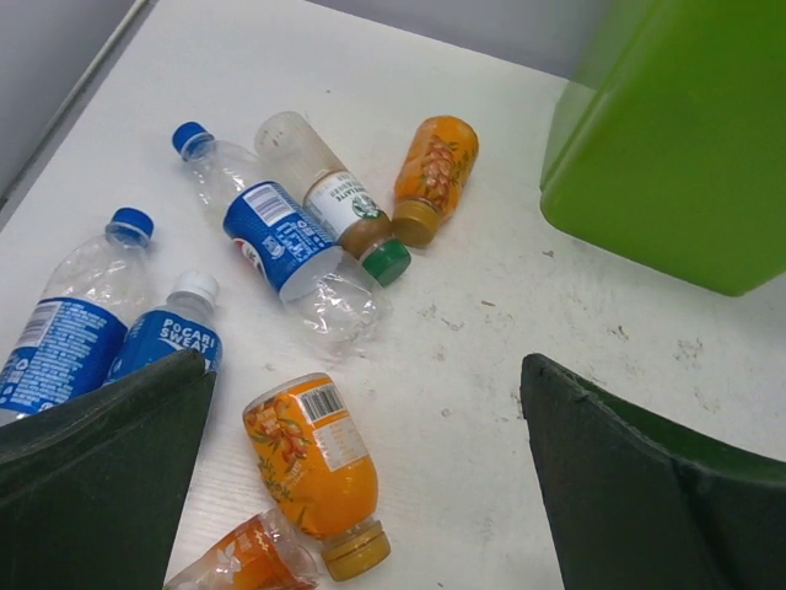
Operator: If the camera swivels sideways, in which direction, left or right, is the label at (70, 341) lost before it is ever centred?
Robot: right
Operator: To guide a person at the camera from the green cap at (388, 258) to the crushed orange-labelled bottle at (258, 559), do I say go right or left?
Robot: left
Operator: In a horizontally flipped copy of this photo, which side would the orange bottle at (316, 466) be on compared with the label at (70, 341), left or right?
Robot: left
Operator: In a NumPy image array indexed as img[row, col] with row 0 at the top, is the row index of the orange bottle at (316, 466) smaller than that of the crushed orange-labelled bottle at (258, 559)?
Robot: yes
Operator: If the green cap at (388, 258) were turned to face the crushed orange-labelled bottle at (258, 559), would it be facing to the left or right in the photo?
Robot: left
